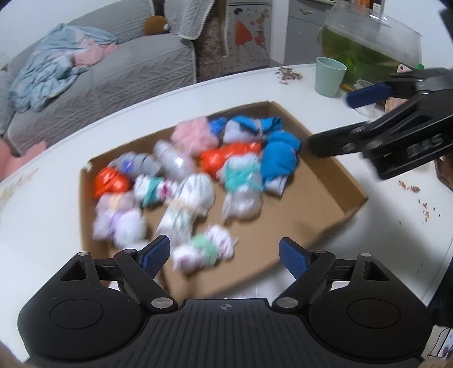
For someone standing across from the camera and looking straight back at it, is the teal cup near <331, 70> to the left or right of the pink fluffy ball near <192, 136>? Left.
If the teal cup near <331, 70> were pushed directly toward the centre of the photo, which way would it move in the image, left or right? Left.
